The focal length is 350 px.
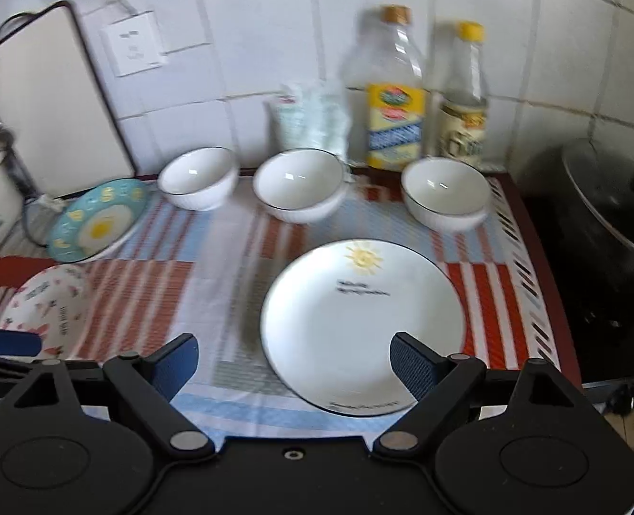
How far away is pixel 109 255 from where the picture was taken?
1.531 feet

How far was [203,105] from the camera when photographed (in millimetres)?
493

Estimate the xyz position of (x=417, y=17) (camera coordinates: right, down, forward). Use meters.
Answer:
(0.136, -0.308, 0.364)

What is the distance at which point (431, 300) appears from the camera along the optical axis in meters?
0.35

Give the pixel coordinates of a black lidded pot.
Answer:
(624, 224)

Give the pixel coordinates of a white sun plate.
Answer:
(362, 324)

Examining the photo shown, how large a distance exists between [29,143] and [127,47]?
11.71 inches

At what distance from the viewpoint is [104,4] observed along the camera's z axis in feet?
1.12

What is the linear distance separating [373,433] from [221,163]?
0.43 m

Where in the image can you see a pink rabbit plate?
(47, 305)

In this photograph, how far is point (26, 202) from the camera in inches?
23.24

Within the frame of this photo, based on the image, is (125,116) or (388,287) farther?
(125,116)

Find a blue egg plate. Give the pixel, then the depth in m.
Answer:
(100, 226), 0.505 m

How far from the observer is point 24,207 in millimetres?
579

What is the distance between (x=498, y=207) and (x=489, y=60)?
21.6 centimetres

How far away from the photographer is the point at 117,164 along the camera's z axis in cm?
54.4

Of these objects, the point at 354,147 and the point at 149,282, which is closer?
the point at 149,282

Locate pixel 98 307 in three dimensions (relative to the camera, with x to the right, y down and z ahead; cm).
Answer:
(-29.2, 6.8, 40.4)

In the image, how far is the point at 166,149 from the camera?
55.8cm

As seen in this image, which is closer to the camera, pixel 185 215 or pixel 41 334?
pixel 41 334

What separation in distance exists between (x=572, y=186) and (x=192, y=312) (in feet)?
1.60
